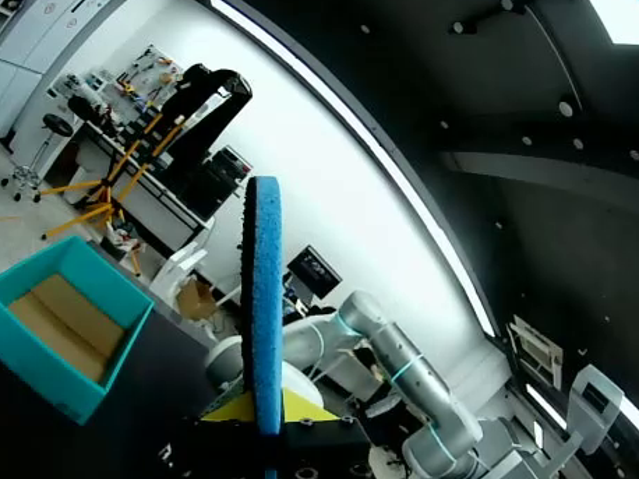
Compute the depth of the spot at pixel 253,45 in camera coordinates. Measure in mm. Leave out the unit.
2732

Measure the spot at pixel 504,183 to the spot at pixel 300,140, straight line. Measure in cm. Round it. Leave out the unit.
231

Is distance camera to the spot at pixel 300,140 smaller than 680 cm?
yes

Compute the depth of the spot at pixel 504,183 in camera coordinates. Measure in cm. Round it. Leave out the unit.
279

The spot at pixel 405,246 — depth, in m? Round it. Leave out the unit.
3.68

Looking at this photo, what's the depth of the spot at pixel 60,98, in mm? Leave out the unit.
1691

